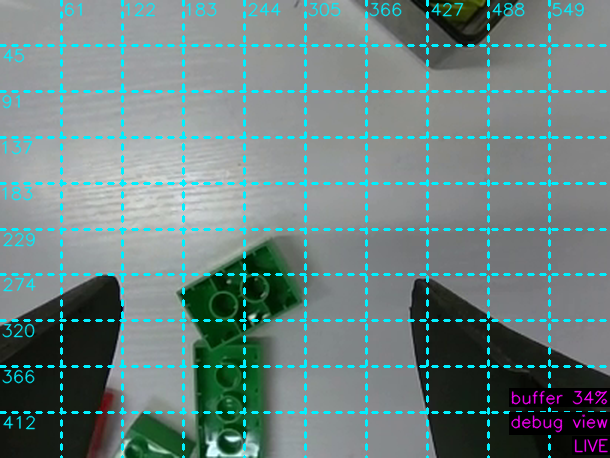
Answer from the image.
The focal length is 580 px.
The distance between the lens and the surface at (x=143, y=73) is 27.4 cm.
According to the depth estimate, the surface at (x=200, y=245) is 27.9 cm from the camera.
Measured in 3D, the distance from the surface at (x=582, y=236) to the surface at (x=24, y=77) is 27.6 cm.
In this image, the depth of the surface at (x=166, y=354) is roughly 28.3 cm.
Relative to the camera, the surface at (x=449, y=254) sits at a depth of 27.5 cm.
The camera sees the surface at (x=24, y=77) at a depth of 27.5 cm.
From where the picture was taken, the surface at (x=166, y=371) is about 28.4 cm away.
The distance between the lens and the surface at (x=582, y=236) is 27.3 cm.
